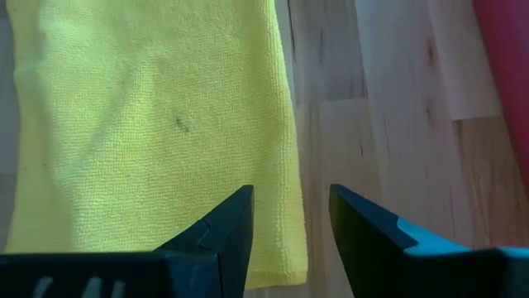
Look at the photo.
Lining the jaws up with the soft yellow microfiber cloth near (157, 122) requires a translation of 79 mm left and 12 mm up.
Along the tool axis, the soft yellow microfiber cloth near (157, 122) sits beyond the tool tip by 68 mm.
